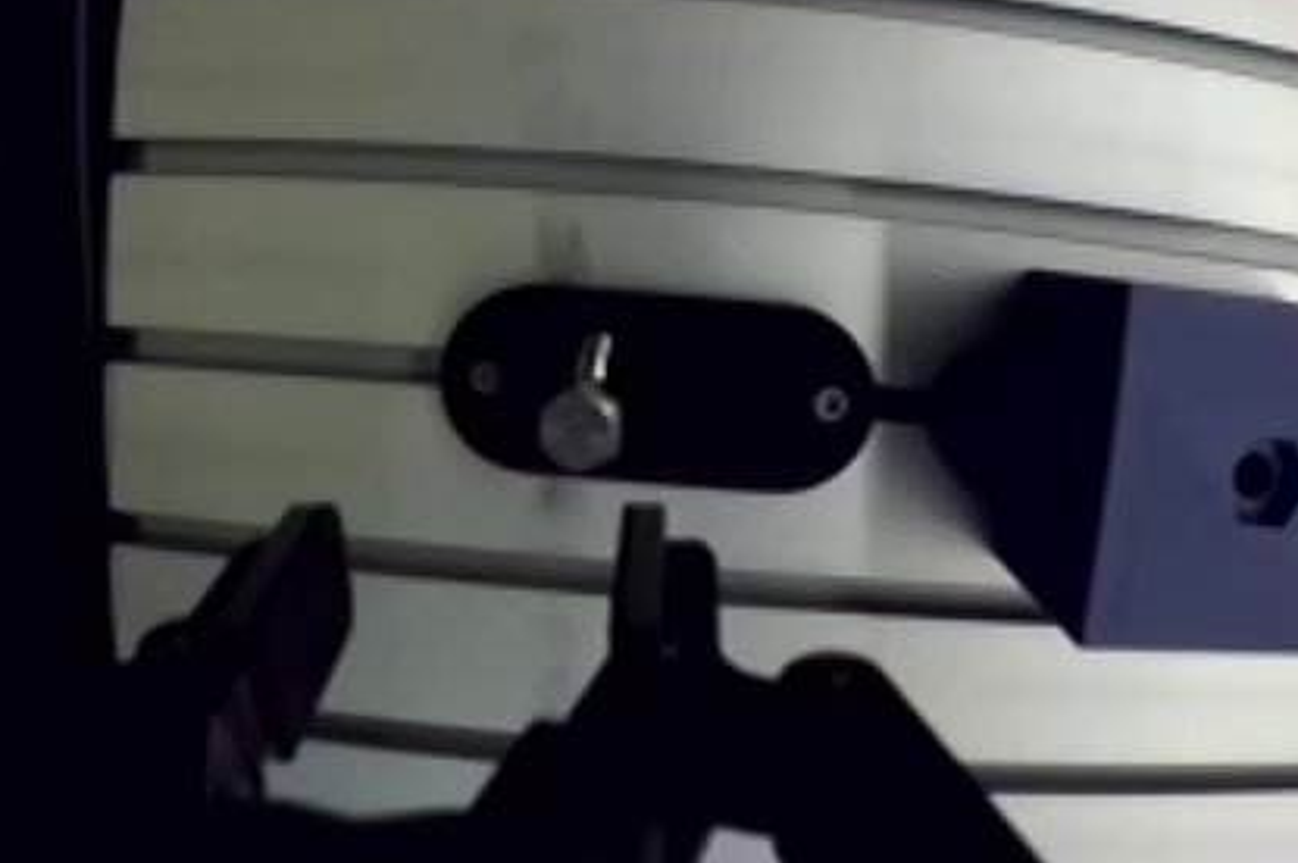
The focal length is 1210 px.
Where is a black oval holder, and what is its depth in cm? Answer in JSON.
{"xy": [739, 376], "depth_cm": 28.2}
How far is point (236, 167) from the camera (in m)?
0.29
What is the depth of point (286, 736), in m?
0.15
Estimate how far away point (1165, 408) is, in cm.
22.4
